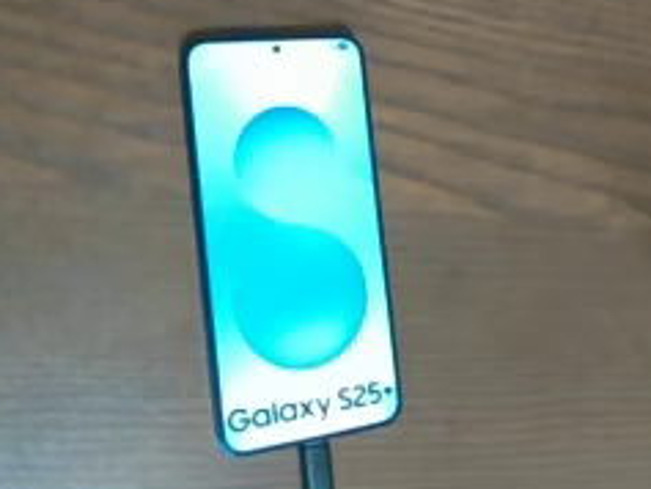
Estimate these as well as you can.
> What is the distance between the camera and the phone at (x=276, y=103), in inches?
13.7
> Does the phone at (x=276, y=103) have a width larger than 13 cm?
no
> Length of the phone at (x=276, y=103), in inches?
6.2
